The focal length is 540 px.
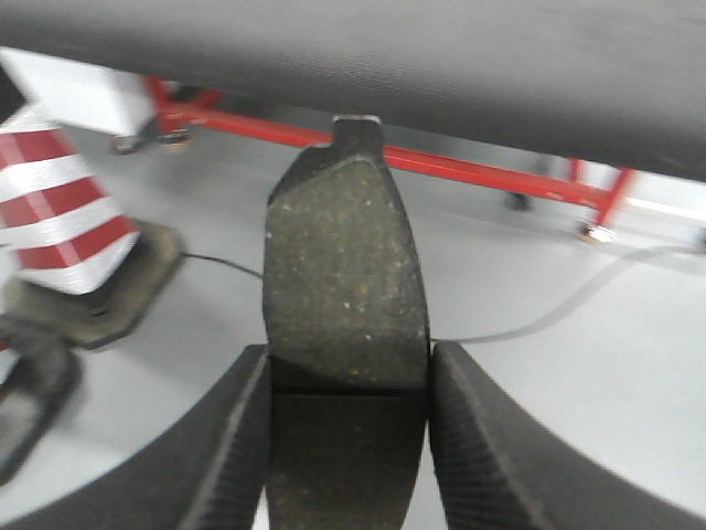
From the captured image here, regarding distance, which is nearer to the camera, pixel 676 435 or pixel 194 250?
pixel 676 435

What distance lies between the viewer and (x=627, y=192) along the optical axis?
1.401m

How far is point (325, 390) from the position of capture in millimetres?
123

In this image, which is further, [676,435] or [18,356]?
[18,356]

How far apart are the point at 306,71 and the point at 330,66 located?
0.030 meters

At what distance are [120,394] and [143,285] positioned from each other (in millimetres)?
275

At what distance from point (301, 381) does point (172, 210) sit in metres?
1.539

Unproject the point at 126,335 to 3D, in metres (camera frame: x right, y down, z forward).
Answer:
(-0.548, 0.211, 1.307)

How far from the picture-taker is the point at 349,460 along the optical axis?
0.414 feet

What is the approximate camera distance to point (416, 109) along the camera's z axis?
63.7 centimetres

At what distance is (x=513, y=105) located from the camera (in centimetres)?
60.3

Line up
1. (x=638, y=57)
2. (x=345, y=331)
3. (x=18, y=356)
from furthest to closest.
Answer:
1. (x=18, y=356)
2. (x=638, y=57)
3. (x=345, y=331)

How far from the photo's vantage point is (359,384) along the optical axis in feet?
0.401

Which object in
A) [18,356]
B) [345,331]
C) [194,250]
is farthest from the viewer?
[194,250]

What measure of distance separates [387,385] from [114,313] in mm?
1327

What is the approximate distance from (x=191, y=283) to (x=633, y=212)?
121.5 centimetres

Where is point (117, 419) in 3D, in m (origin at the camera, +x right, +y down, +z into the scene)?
(-0.511, 0.369, 1.175)

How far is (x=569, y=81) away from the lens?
1.946ft

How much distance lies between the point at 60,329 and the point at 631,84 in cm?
126.0

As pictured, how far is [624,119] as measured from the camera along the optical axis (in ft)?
1.897

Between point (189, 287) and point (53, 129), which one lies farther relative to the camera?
point (189, 287)

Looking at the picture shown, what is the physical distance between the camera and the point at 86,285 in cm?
126.2

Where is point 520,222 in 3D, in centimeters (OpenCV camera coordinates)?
(45.6, -6.8, 152.2)
